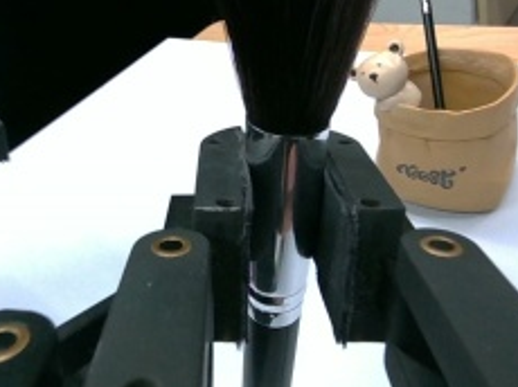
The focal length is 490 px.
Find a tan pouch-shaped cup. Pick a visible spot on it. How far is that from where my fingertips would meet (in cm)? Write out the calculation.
Where the fingertips would meet: pixel (271, 167), depth ~ 11.2 cm
Tan pouch-shaped cup: pixel (447, 147), depth ~ 26.3 cm
Forward = object depth - fingertip depth = 26.3 - 11.2 = 15.1 cm
Right of the fingertips ~ 10.6 cm
Down from the fingertips ~ -0.2 cm
Straight-line distance = sqrt(forward**2 + right**2 + down**2) = sqrt(15.1**2 + 10.6**2 + (-0.2)**2) = 18.5 cm
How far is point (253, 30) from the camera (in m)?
0.072
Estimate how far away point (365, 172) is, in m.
0.083
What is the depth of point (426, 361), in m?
0.065
